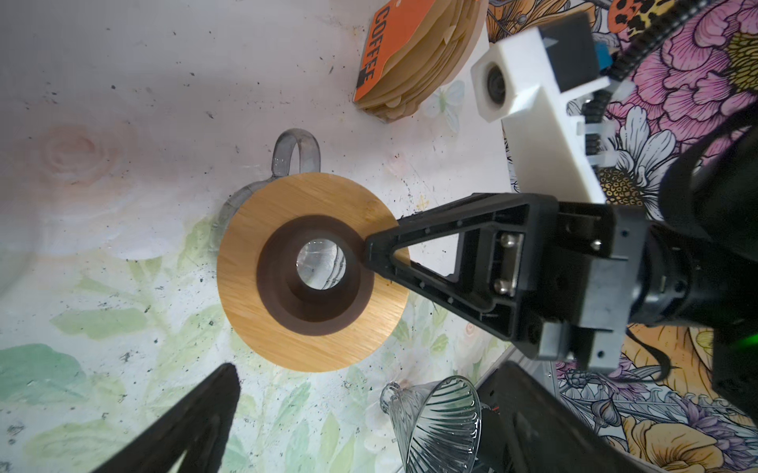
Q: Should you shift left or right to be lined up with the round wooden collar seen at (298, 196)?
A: Left.
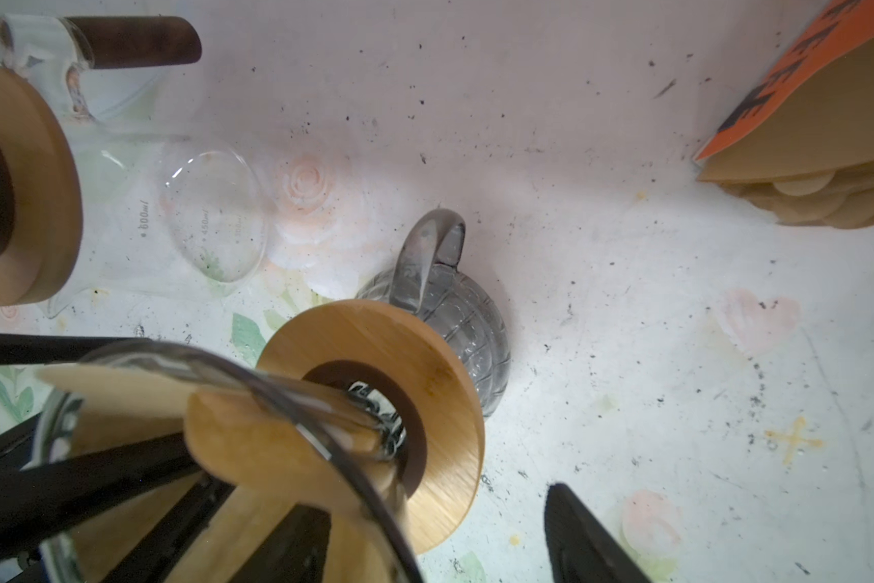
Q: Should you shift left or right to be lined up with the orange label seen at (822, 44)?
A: Right.
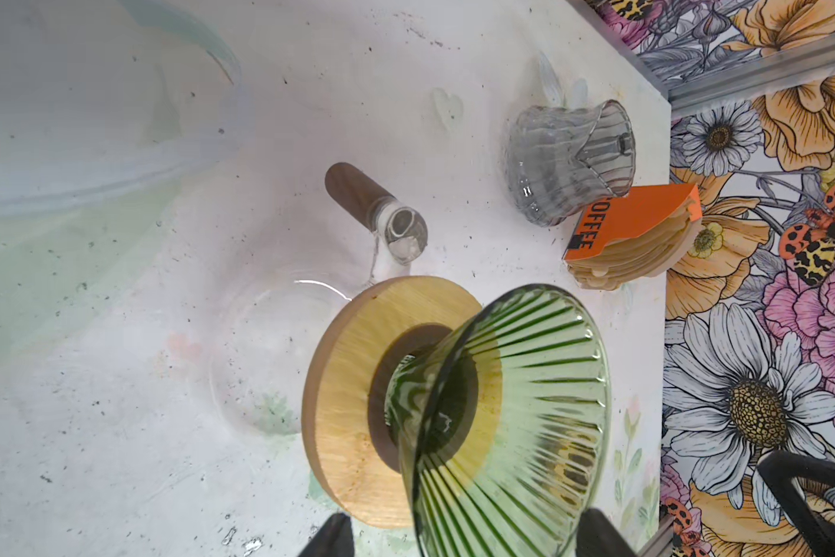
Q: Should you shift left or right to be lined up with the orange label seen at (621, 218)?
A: Right.
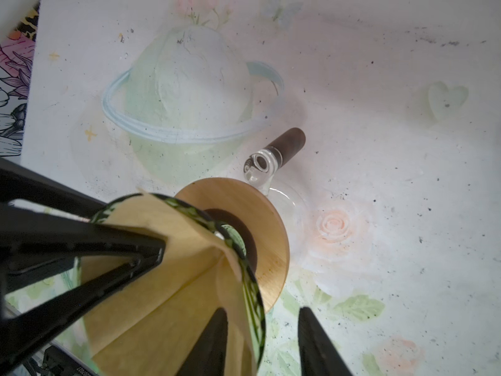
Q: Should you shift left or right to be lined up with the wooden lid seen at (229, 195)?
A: Left.
